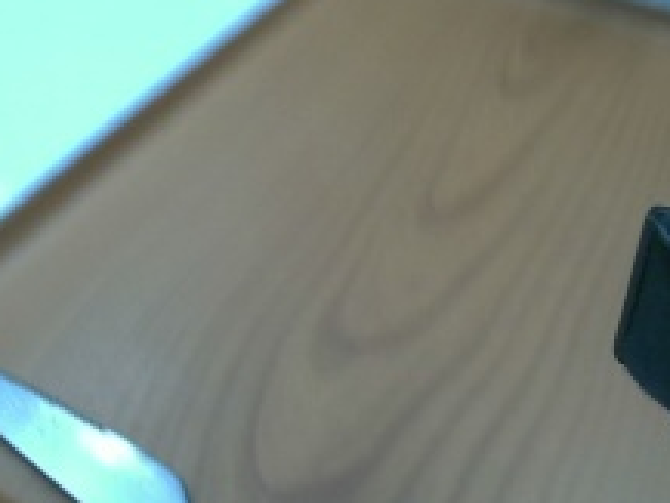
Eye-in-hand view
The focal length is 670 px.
Which is the closer of the two, the spot at pixel x=433, y=331 or the spot at pixel x=168, y=32?

spot at pixel x=433, y=331

Which is the closer of the two, the spot at pixel x=189, y=260 or the spot at pixel x=461, y=448?

spot at pixel x=461, y=448

From this vantage point, how far off is the spot at pixel x=152, y=297 (mm)?

217

Range to the spot at pixel x=452, y=362 (mm)?

218

What depth would a depth sensor at the camera report for the spot at pixel x=356, y=445 (mm)?

193

What is the distance between the spot at pixel x=189, y=260 and the spot at pixel x=152, y=297, measured point to point (mm)?

20

